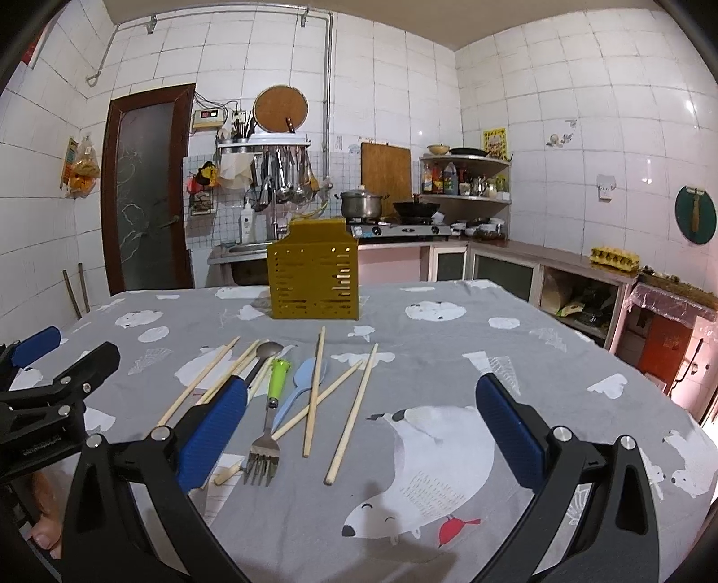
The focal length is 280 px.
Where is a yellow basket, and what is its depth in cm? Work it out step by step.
Pixel: (313, 266)
Edges: (268, 270), (357, 269)
Size in the image = sqrt((357 - 268)**2 + (270 - 269)**2) = 89 px
Physical size ~ 14.8 cm
Distance from the camera = focal length * physical size / size in the image = 280 * 14.8 / 89 = 46.6 cm
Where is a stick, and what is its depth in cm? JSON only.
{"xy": [332, 472], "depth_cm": 17.1}
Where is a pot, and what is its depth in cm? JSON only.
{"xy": [360, 203], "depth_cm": 150.3}
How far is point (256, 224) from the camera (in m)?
1.610
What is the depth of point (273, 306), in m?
0.461
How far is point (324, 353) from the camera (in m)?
0.350
